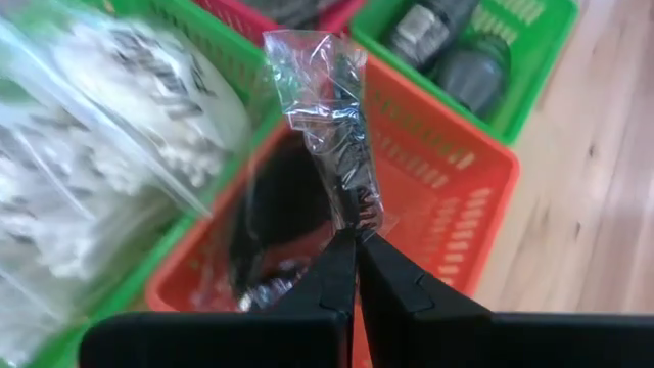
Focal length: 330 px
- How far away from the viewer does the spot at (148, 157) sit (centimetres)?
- about 11.8 centimeters
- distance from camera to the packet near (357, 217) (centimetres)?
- about 10.9 centimeters
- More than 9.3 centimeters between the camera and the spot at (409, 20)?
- yes
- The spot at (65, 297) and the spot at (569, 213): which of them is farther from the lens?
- the spot at (569, 213)
